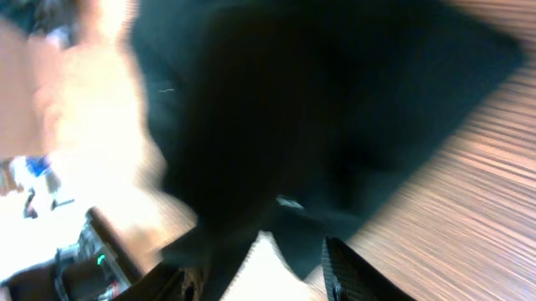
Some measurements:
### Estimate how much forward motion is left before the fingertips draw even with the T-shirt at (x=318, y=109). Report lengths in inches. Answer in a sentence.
The approach-axis offset between the TCP and the T-shirt at (x=318, y=109) is 2.8 inches.

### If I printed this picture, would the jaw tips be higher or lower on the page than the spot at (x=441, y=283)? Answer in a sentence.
In the picture, the jaw tips appear higher than the spot at (x=441, y=283).

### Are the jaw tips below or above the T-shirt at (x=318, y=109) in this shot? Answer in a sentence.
The jaw tips appear below the T-shirt at (x=318, y=109) in the shot.

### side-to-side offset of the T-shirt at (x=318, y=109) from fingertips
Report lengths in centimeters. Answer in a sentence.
To be in line with the T-shirt at (x=318, y=109), the fingertips should slide 2.8 centimeters right.

